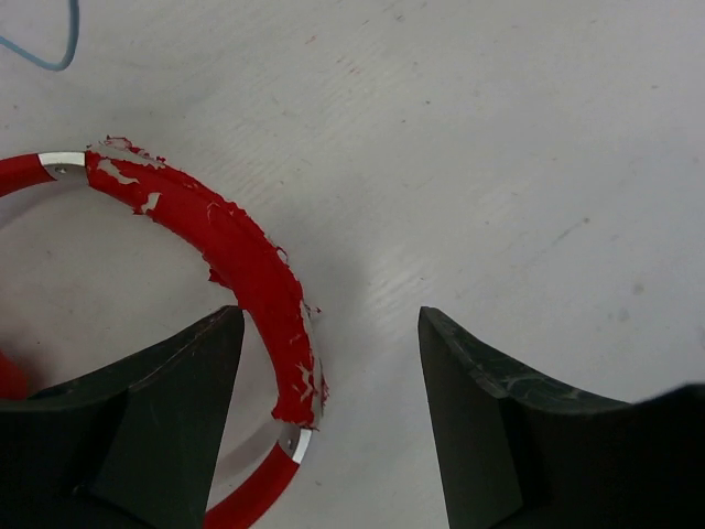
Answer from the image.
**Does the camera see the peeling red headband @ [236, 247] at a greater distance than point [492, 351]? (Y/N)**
Y

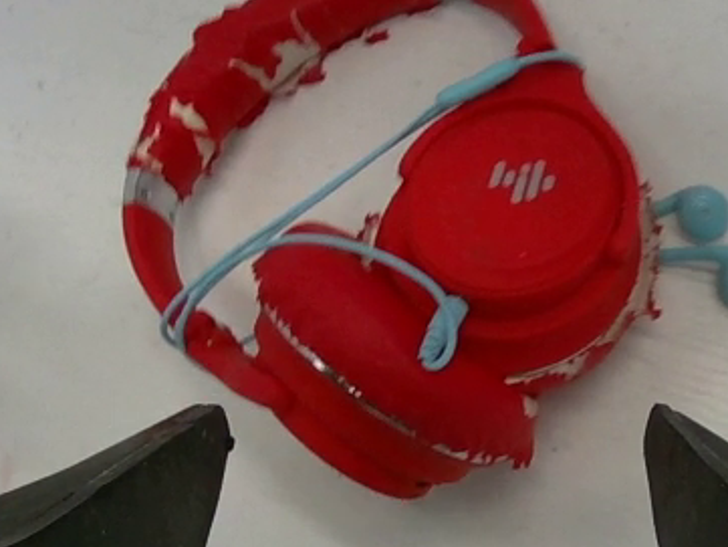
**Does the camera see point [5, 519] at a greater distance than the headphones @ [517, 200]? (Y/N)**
N

